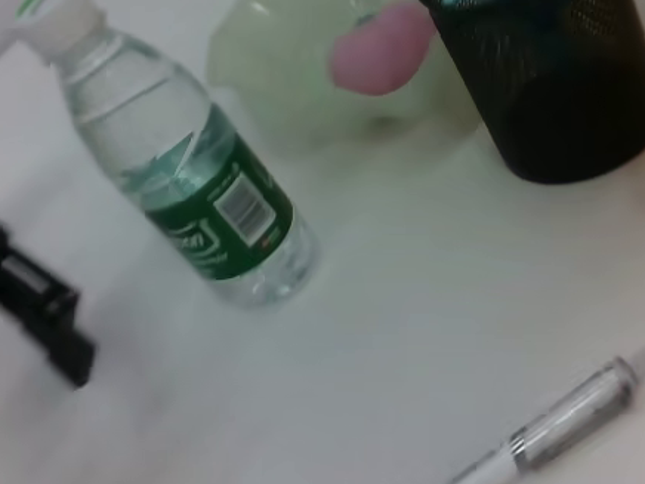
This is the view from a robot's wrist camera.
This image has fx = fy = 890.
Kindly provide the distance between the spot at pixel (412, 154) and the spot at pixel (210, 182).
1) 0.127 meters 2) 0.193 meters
1
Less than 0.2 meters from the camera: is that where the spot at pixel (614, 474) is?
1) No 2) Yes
1
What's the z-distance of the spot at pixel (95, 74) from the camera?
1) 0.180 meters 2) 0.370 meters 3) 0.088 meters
2
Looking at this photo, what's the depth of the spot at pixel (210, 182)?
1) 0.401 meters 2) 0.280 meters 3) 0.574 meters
1
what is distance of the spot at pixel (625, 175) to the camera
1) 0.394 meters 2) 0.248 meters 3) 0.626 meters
1
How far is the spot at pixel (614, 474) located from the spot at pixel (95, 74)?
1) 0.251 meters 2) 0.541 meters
1
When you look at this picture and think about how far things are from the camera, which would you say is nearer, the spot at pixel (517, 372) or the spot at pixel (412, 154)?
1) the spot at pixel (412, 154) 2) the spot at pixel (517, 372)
2
